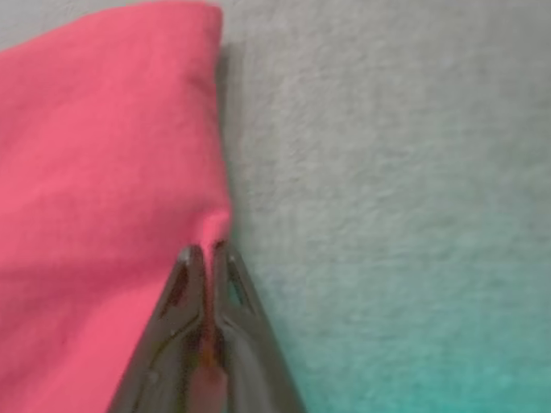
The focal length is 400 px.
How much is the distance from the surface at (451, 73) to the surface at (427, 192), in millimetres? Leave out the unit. 33
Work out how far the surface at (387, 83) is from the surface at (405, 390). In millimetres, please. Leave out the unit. 75
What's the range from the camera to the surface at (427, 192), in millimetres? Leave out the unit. 98
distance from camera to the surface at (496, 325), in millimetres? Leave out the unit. 85
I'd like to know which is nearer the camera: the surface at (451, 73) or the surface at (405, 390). surface at (405, 390)
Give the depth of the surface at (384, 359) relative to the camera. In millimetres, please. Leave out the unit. 87
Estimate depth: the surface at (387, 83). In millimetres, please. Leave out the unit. 112
